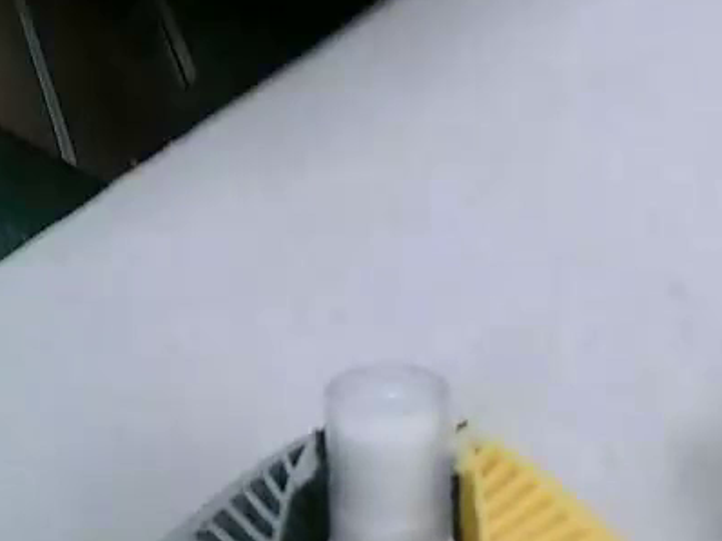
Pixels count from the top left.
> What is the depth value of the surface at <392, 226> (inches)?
12.8
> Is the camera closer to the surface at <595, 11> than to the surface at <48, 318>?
yes
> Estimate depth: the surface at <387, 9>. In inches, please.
13.9
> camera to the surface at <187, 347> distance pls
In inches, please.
13.5
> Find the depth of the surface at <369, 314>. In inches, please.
12.5
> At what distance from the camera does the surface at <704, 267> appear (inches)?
11.0
